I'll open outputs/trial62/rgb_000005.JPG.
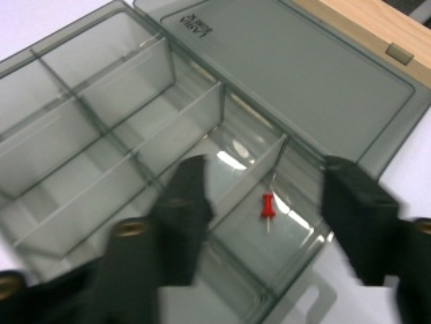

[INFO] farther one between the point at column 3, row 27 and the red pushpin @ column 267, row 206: the point at column 3, row 27
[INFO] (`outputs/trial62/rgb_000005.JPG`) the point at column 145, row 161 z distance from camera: 16.1cm
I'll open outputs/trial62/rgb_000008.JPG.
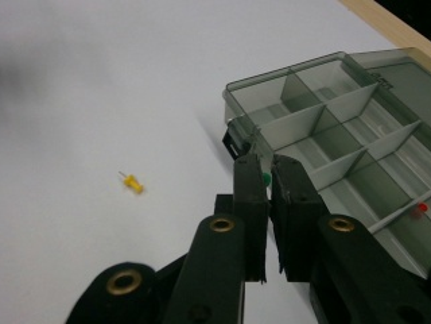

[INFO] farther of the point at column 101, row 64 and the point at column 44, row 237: the point at column 101, row 64
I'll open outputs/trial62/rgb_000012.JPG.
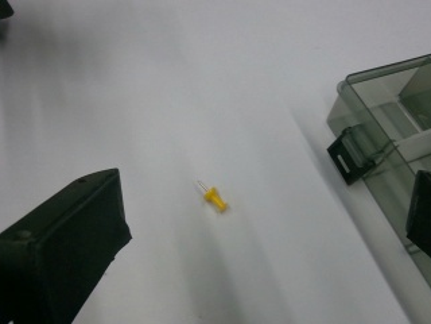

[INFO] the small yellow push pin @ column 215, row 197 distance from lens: 16.8cm
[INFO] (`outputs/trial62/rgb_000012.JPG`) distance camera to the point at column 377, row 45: 23.9cm
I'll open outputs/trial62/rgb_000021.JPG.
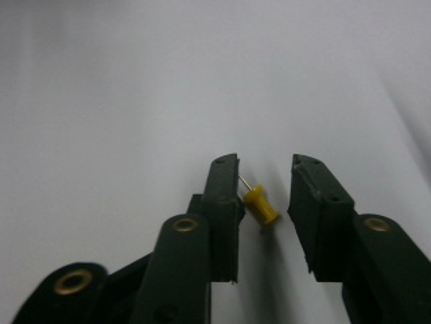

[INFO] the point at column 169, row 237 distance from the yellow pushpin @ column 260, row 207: 4.7cm
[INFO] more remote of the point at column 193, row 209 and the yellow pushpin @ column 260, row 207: the yellow pushpin @ column 260, row 207
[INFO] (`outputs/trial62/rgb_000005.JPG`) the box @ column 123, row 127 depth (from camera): 20.3cm
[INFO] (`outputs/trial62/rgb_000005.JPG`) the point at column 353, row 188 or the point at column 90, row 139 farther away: the point at column 90, row 139
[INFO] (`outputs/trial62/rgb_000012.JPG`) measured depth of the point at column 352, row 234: 16.2cm
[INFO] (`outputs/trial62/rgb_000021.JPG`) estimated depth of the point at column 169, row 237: 6.6cm
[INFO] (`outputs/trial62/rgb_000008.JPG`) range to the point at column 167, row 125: 26.1cm
